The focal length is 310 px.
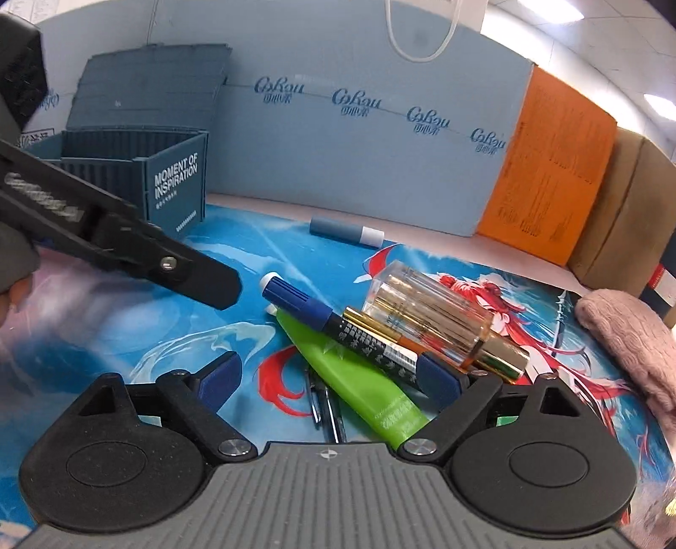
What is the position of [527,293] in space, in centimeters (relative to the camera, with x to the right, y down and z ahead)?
(24.3, 1.5, 32.6)

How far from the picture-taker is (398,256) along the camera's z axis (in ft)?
1.065

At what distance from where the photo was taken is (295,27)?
0.257m

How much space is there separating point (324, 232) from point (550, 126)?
1.225ft

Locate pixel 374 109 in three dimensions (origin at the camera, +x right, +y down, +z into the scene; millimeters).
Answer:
(55, -193, 316)

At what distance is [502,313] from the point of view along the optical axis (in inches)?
10.96

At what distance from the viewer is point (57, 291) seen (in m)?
0.182

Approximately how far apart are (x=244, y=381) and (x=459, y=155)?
0.348 meters

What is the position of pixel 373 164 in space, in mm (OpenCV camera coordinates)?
(56, -139, 356)

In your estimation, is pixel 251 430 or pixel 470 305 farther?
pixel 470 305

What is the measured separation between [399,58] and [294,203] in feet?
0.720

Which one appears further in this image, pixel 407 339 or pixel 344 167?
pixel 344 167

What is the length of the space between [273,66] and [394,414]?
34.3cm

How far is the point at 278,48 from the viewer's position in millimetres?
271

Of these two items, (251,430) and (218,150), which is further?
(218,150)

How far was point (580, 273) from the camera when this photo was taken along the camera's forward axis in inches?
15.83

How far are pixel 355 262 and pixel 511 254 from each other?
0.276 metres

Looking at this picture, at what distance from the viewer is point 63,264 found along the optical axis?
207 mm

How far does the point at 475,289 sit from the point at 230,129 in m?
0.323

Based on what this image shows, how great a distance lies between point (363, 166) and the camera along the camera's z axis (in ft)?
1.172

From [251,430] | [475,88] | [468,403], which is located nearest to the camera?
[468,403]

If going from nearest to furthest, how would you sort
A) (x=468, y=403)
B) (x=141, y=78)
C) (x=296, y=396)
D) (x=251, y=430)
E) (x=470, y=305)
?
(x=468, y=403) → (x=251, y=430) → (x=296, y=396) → (x=470, y=305) → (x=141, y=78)

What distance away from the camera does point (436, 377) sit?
0.373 feet
